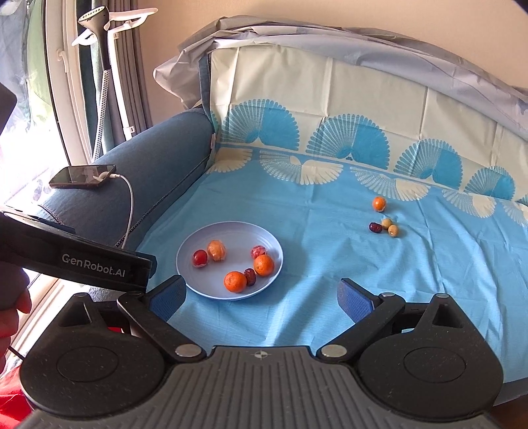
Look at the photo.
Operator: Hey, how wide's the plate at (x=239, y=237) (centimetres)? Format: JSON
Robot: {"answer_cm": 19.7}
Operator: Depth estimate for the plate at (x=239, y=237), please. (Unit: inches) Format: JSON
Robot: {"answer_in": 20.0}
